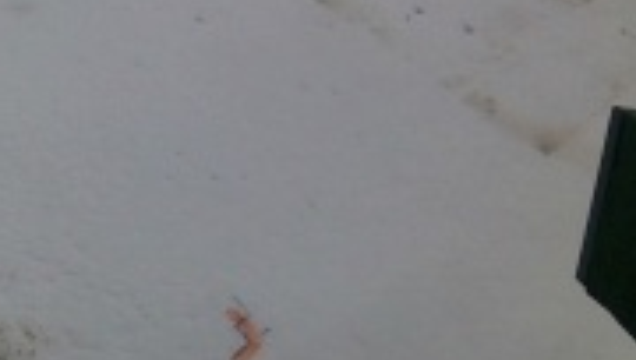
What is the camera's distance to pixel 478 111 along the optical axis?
0.200 m

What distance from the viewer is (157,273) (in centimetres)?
14.5

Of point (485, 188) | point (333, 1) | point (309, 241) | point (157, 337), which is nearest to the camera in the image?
point (157, 337)

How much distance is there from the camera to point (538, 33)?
22.9 cm

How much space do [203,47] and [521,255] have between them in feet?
0.290

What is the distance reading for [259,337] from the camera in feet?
0.464

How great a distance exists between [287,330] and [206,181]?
0.038 m

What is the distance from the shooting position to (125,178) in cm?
15.9

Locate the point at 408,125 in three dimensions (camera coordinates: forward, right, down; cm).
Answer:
(19.1, 2.0, -1.3)

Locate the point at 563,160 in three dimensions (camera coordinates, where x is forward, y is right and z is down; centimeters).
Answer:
(19.4, 5.5, -0.5)

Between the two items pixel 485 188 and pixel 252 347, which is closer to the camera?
pixel 252 347

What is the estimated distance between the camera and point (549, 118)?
0.669 ft

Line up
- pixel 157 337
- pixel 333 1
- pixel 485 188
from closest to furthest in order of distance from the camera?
pixel 157 337, pixel 485 188, pixel 333 1

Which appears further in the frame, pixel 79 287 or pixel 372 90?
pixel 372 90

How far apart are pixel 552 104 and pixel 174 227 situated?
10.6 cm

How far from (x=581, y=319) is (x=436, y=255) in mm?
28

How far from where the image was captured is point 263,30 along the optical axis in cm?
20.4

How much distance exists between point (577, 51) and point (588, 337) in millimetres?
96

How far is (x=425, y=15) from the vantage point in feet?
0.737

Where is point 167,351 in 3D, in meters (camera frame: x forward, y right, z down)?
(0.135, -0.026, 0.030)

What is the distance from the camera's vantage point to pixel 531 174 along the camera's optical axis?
0.188 metres

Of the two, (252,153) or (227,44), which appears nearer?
(252,153)

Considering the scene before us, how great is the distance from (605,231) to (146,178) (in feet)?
0.293
